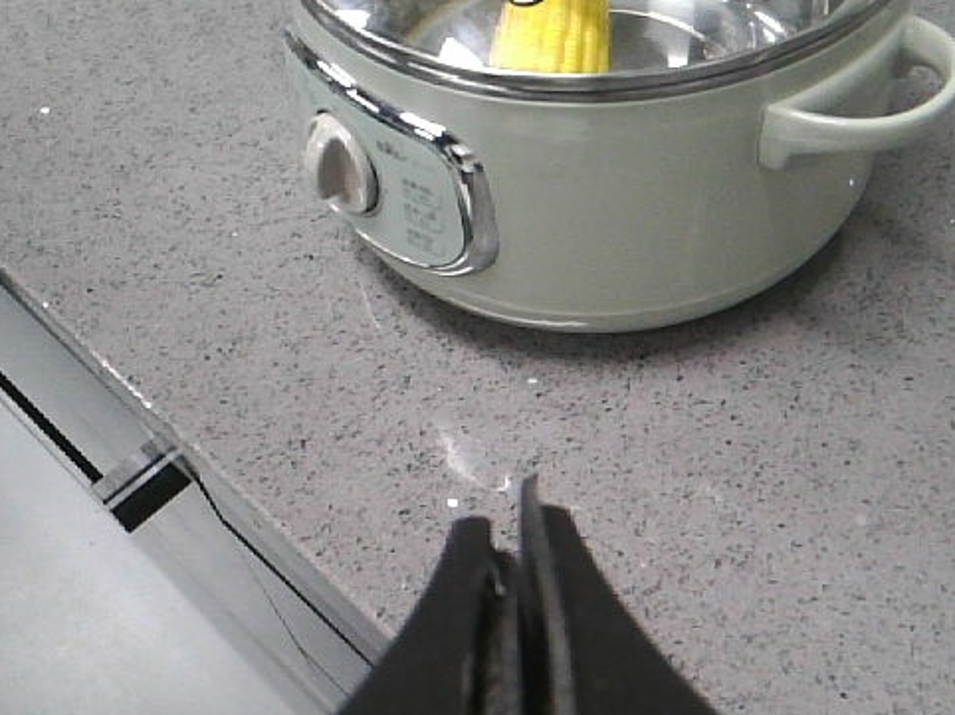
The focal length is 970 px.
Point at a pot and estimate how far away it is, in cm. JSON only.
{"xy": [595, 94], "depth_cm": 30.0}
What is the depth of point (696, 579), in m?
0.342
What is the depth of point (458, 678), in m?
0.079
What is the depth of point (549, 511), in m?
0.114
